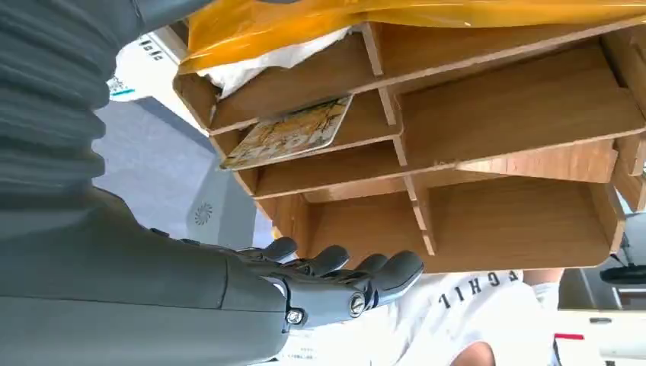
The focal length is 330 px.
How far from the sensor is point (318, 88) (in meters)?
0.157

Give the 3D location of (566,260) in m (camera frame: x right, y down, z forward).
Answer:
(0.141, 0.044, 0.190)

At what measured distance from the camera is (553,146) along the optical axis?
0.146 meters

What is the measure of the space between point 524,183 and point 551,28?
4.84 inches

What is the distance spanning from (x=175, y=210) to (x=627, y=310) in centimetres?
320.6

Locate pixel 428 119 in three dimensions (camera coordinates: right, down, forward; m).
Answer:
(0.057, -0.036, 0.179)

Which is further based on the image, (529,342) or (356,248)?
(529,342)

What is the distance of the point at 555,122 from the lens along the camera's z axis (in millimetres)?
149

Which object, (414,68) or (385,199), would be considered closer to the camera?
(414,68)

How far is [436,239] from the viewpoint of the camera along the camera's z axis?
225mm

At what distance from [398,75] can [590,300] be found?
2.618 meters

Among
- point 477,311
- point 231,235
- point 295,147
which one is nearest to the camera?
point 295,147

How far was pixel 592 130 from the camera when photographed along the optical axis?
0.140 metres

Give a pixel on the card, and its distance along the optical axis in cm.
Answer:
(290,132), 14.2 cm

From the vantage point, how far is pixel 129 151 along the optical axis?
187.8 cm

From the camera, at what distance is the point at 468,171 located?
22.4 cm

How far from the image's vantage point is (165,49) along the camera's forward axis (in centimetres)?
19.6

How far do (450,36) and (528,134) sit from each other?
0.059 meters
